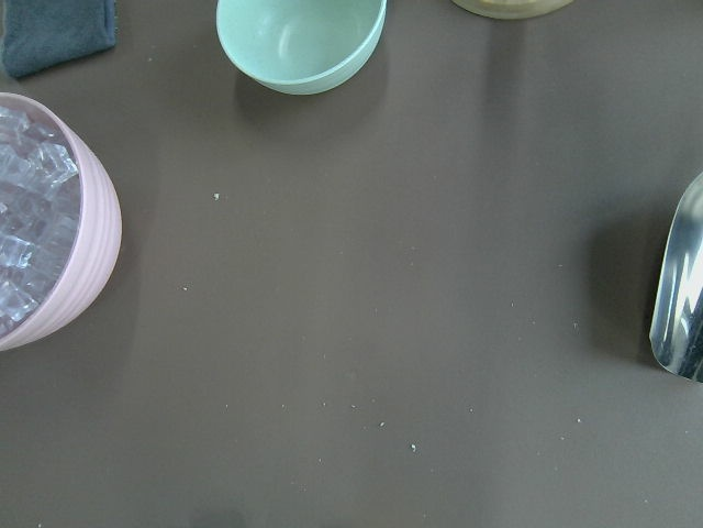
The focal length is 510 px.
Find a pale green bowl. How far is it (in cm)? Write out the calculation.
Pixel: (301, 46)
Edge pixels: (222, 47), (375, 47)
Size in pixels = 375 - 222 = 153 px
Actual size ≈ 11.7 cm
Depth = focal length * actual size / size in pixels = 510 * 11.7 / 153 = 39.0 cm
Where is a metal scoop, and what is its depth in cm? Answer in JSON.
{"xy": [677, 321], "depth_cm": 32.4}
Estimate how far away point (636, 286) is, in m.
0.350
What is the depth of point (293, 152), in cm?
42.5
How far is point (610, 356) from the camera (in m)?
0.346
